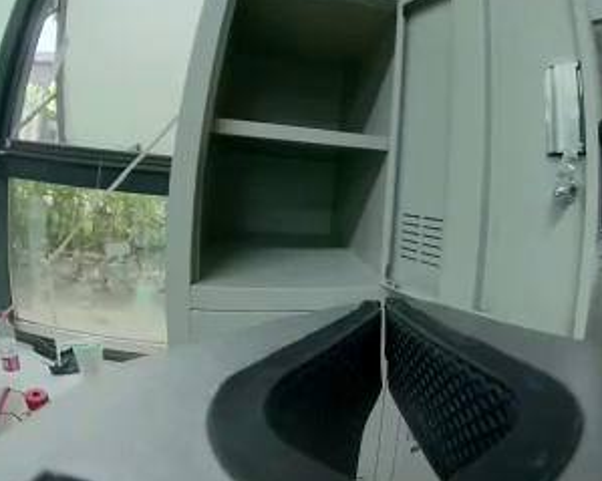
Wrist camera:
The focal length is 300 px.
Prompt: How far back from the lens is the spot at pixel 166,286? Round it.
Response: 38 centimeters

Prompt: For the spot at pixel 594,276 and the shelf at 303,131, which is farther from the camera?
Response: the shelf at 303,131

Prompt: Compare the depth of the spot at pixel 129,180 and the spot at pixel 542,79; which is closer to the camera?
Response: the spot at pixel 542,79

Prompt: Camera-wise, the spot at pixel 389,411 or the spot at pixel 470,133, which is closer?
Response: the spot at pixel 470,133

